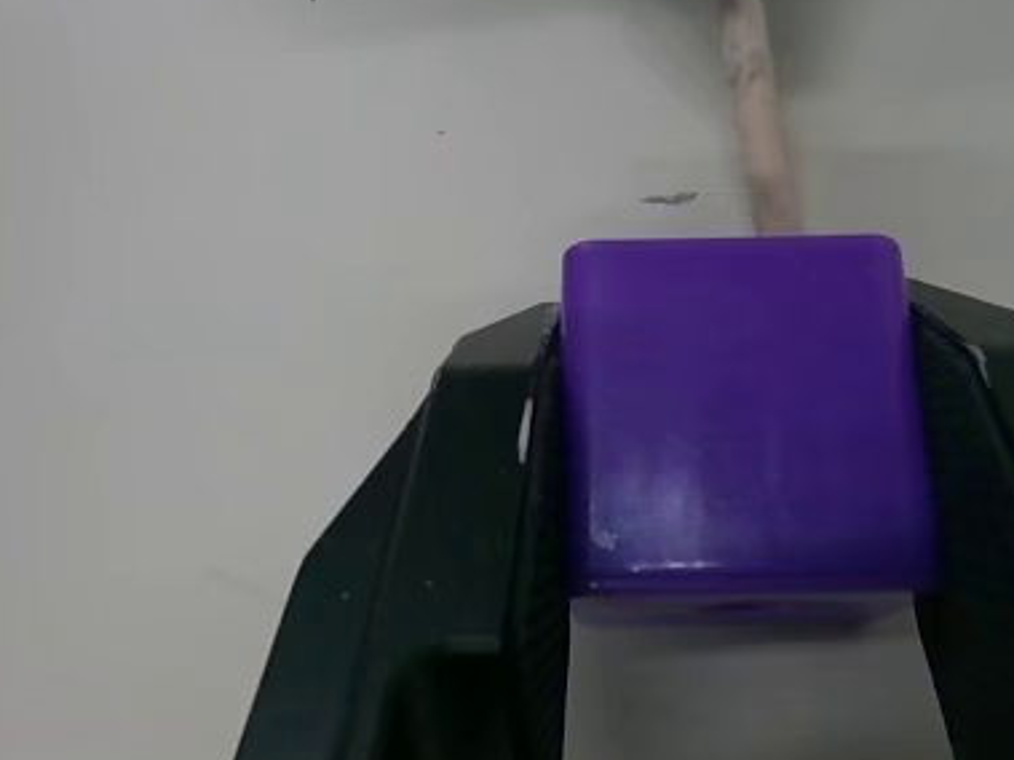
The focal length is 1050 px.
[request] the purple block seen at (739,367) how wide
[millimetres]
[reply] 27 millimeters.
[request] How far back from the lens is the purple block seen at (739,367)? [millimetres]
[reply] 82 millimeters.
